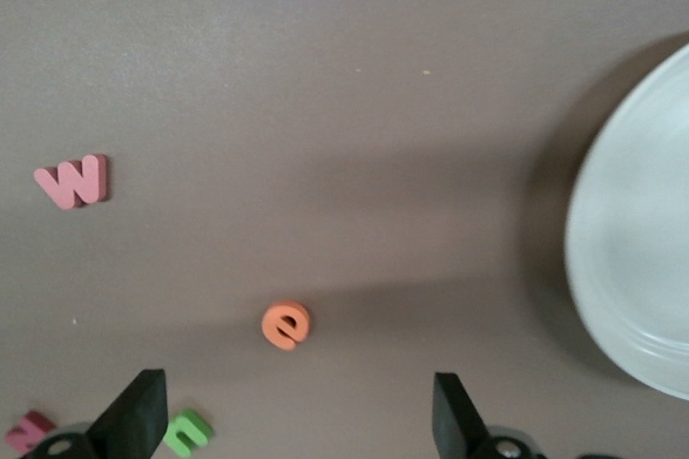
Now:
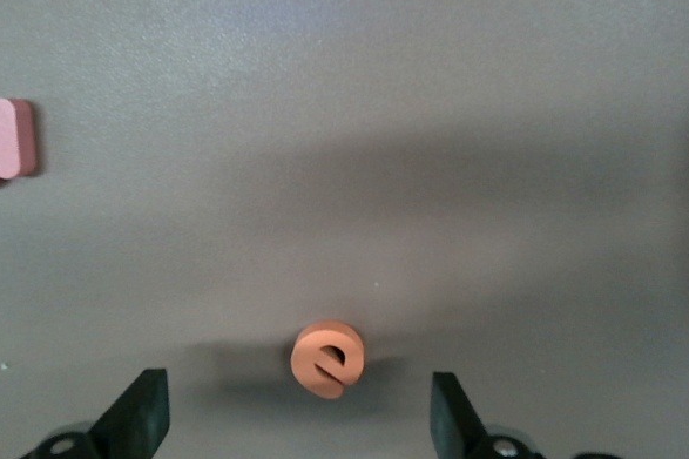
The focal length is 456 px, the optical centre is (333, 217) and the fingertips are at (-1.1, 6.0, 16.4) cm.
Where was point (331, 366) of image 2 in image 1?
[287, 329]
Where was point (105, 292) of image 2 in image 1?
[144, 277]
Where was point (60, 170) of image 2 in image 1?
[122, 197]
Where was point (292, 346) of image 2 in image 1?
[263, 315]
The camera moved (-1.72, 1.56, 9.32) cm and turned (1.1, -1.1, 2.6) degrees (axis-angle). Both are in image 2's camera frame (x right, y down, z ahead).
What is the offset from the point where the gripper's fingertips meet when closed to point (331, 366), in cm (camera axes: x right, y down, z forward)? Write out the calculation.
Match in image 1: (287, 329)
Lens distortion: small
Without the rotation = (287, 329) rotated by (-1.1, 1.1, -2.6) degrees = (301, 340)
Shift in x = 301 - 331 = -30 px
Pixels from centre = 301 - 333 = -32 px
Depth = (focal length × move right - pixels from centre × move ahead) / shift = (456 × (-1.72) - (-32) × 9.32) / (-30) = (-784.32 - (-298.24)) / (-30) = -486.08 / (-30) = 16.2 cm
Right of the camera = (x - centre x) × depth / focal length = (331 - 333) × 16.2 / 456 = -0.1 cm
Down from the camera = (y - centre y) × depth / focal length = (366 - 217) × 16.2 / 456 = 5.3 cm
From the fingertips = (right, down, depth) - fingertips = (-0.1, 5.3, 16.2) - (-1.1, 6.0, 16.4) = (1.0, -0.7, -0.2) cm
Between the fingers? yes
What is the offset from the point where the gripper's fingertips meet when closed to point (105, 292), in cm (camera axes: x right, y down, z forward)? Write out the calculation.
Match in image 1: (144, 277)
Lens distortion: small
Without the rotation = (144, 277) rotated by (-1.1, 1.1, -2.6) degrees = (157, 294)
Shift in x = 157 - 105 = 52 px
Pixels from centre = 157 - 333 = -176 px
Depth = (focal length × move right - pixels from centre × move ahead) / shift = (456 × (-1.72) - (-176) × 9.32) / 52 = (-784.32 - (-1640.32)) / 52 = 856 / 52 = 16.5 cm
Right of the camera ≈ -8.4 cm
Down from the camera ≈ 2.7 cm
From the fingertips = (right, down, depth) - fingertips = (-8.4, 2.7, 16.5) - (-1.1, 6.0, 16.4) = (-7.3, -3.3, 0.1) cm
Between the fingers? no
